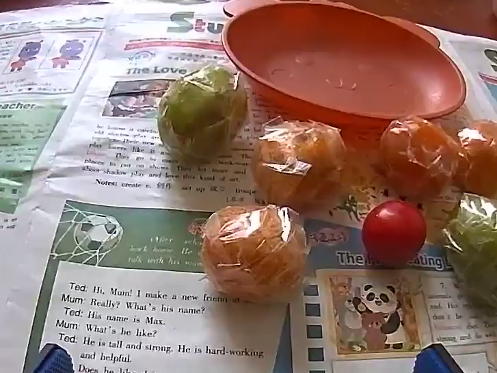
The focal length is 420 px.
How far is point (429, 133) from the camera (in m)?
0.183
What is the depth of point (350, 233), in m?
0.193
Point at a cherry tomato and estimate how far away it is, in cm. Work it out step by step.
Pixel: (395, 229)
Edges: (383, 264), (404, 201)
Apparent size = √((404 - 383)² + (264 - 201)²) = 66 px
Physical size ≈ 2.9 cm
Depth = focal length × physical size / apparent size = 420 × 2.9 / 66 = 18.5 cm
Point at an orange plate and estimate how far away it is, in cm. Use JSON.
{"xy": [330, 62], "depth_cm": 26.8}
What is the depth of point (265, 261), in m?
0.148
